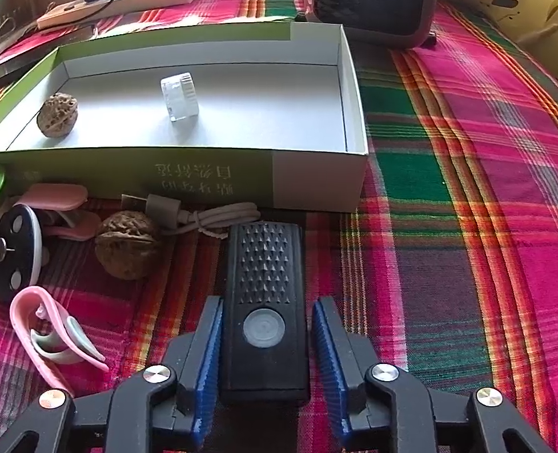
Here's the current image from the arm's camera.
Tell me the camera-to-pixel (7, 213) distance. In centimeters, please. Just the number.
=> 13.4
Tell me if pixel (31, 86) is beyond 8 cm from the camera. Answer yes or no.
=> Yes.
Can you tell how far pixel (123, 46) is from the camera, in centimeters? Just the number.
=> 23.6
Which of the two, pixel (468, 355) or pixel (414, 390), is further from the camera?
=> pixel (468, 355)
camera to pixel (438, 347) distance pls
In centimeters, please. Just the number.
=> 12.0
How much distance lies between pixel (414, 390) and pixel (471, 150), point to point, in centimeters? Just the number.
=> 16.8
